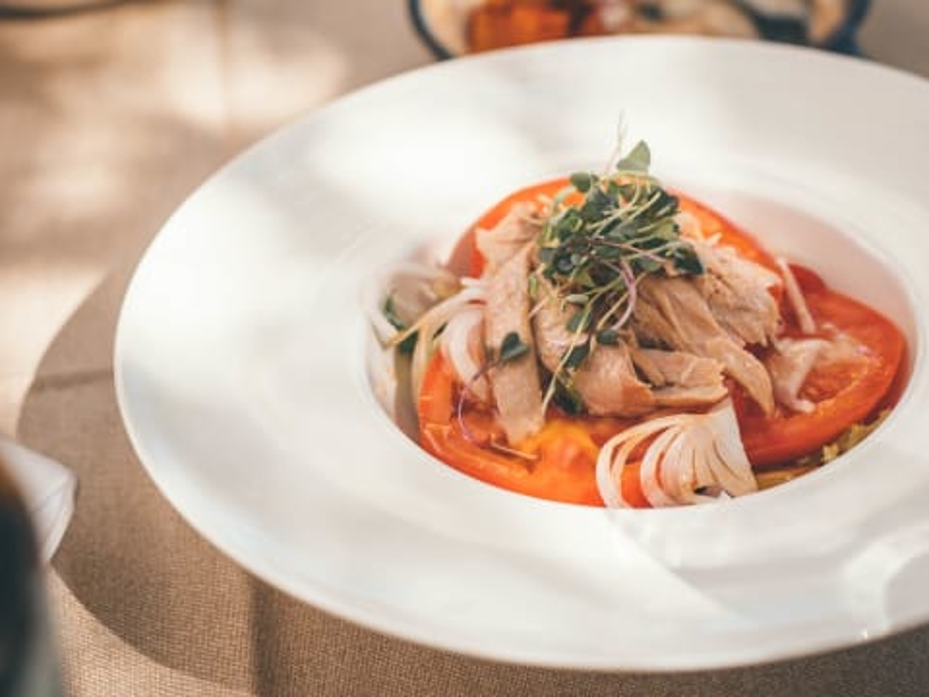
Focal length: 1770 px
[request] I'd like the distance from the camera to the shredded tuna piece located at [521, 368].
[A] 27.6 centimeters
[B] 45.8 centimeters
[reply] B
[request] Check: the white onion slice located at [680, 459] nearer than 67 centimeters to camera?
[A] Yes
[B] No
[reply] A
[request] What is the distance between the camera and the salad?
[A] 75.8 centimeters
[B] 28.0 centimeters
[C] 46.1 centimeters
[D] 17.1 centimeters
[reply] C
[request] how far between the white onion slice located at [680, 459] and the shredded tuna piece located at [521, 368]
[A] 2.4 centimeters
[B] 5.0 centimeters
[C] 0.6 centimeters
[D] 1.2 centimeters
[reply] B
[request] Estimate how far from the lens point [523, 117] is.
[A] 28.9 centimeters
[B] 183.6 centimeters
[C] 53.5 centimeters
[D] 99.1 centimeters
[reply] C
[request] How much distance separates the camera from the garnish of sprouts?
[A] 46.1 centimeters
[B] 326.0 centimeters
[C] 169.9 centimeters
[D] 88.5 centimeters
[reply] A
[request] Tell me if point [537, 132] is nearer to the camera than 40 centimeters.
[A] Yes
[B] No
[reply] B
